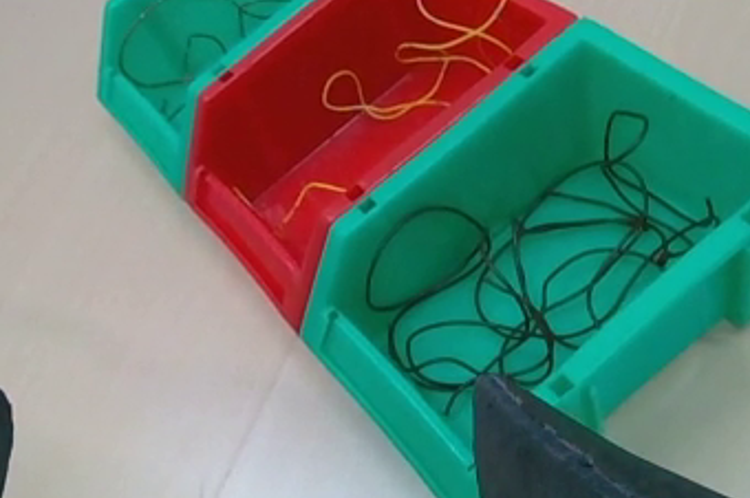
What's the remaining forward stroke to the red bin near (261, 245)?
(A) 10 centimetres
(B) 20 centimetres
B
